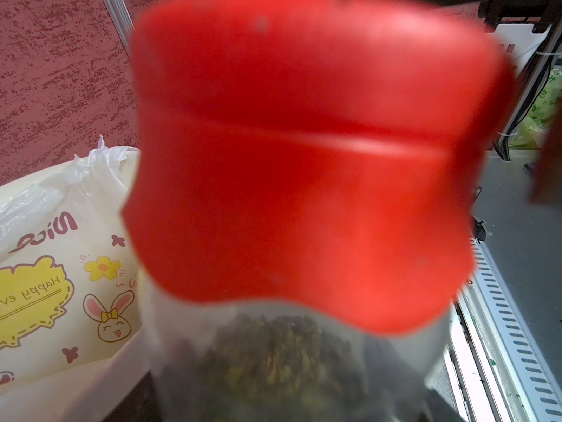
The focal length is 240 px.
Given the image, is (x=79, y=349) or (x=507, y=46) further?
(x=507, y=46)

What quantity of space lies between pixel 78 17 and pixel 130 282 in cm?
59.3

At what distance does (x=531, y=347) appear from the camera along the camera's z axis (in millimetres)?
357

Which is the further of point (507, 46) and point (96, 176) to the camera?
point (507, 46)

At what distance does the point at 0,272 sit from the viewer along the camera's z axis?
0.218 meters

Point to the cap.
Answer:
(308, 164)

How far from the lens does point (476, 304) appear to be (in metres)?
0.407

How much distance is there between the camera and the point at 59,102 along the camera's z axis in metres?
0.494

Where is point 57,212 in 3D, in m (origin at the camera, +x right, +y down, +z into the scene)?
(-0.248, 0.001, 0.260)

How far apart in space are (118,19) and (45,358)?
744 mm

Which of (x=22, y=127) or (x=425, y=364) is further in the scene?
(x=22, y=127)

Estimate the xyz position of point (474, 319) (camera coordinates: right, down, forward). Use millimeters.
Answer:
(315, 166, 390)

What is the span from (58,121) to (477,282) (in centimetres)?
87.9

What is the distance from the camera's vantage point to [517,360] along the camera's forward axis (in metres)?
0.347

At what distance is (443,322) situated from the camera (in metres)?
0.086

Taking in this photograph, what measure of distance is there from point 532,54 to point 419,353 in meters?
0.403

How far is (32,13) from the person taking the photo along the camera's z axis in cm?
44.5

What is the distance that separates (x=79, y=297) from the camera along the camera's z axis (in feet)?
0.921
